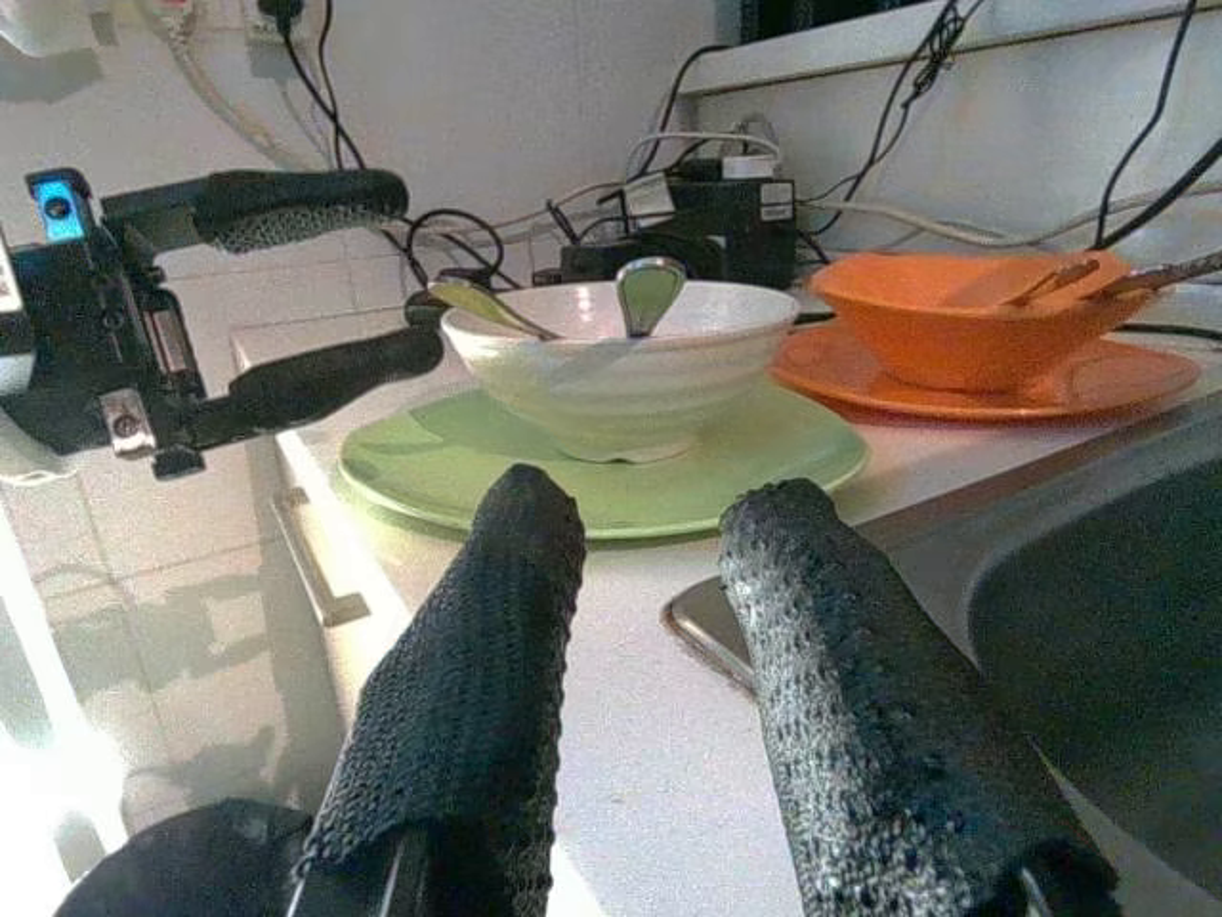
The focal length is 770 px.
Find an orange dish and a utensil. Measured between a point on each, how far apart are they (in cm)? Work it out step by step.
Orange dish: at (990, 348), depth ≈ 38.0 cm
Utensil: at (646, 281), depth ≈ 24.6 cm
Offset in the image plane ≈ 17.8 cm
Depth offset = 38.0 - 24.6 = 13.4 cm
Distance = √(offset in the image plane² + depth offset²) = √(17.8² + 13.4²) = 22.3 cm
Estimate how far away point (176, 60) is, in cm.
65.2
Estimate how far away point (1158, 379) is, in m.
0.385
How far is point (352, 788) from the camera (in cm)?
6.0
